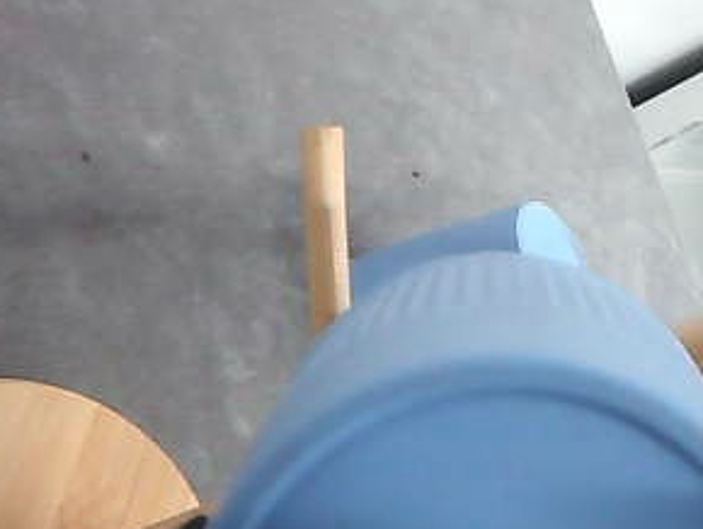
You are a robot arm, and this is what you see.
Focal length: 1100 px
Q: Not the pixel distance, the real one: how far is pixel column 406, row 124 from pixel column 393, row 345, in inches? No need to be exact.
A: 22 inches.
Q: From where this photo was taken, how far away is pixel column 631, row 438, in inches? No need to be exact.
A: 4 inches.
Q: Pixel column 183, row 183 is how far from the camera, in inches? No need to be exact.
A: 19 inches.
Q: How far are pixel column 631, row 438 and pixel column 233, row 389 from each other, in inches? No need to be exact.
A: 15 inches.
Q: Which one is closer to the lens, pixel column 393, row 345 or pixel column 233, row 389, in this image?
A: Pixel column 393, row 345.
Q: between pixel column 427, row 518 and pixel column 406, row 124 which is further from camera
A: Pixel column 406, row 124.
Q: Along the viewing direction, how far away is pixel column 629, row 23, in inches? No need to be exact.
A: 59 inches.
